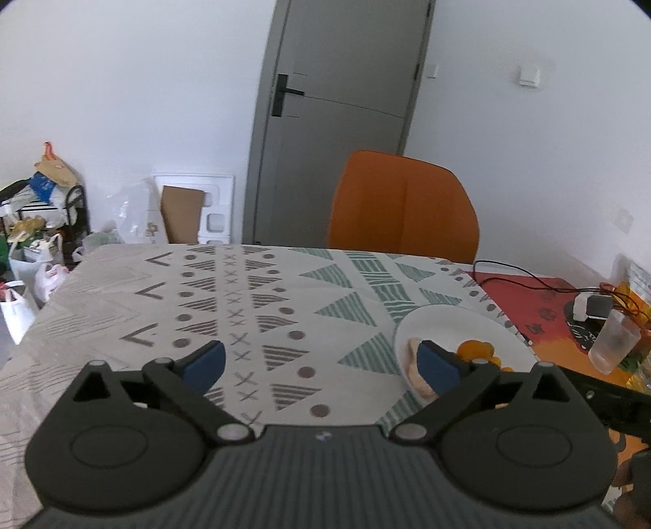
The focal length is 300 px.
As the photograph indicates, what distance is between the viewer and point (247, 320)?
1.108 ft

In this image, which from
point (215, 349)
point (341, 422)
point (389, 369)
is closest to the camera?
point (215, 349)

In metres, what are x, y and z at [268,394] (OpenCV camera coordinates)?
(-0.051, 0.114, 0.266)

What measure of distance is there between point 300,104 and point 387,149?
22.56 inches

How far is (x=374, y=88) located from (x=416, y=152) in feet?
1.44

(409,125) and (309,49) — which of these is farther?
(409,125)

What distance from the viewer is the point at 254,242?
177.7cm

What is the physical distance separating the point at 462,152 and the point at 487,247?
45.8 centimetres

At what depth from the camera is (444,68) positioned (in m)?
1.23

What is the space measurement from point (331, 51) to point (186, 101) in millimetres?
801

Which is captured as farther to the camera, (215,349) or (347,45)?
(347,45)

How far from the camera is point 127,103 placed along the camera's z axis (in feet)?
3.83

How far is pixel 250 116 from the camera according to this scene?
1.40m

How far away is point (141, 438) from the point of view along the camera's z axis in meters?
0.05

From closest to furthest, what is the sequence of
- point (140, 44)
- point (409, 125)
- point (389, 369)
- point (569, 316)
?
point (389, 369) → point (569, 316) → point (140, 44) → point (409, 125)

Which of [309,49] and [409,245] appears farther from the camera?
[309,49]

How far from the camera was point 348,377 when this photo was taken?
300mm

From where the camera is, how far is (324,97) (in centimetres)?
142.7

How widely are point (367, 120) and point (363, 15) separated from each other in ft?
2.12

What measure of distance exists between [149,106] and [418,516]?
5.765ft

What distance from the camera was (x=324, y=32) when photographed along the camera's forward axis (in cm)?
122.0

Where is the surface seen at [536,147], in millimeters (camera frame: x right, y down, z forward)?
(752, -441, 804)

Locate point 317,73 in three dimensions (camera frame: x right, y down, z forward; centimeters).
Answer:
(-2.6, -104.3, 134.6)
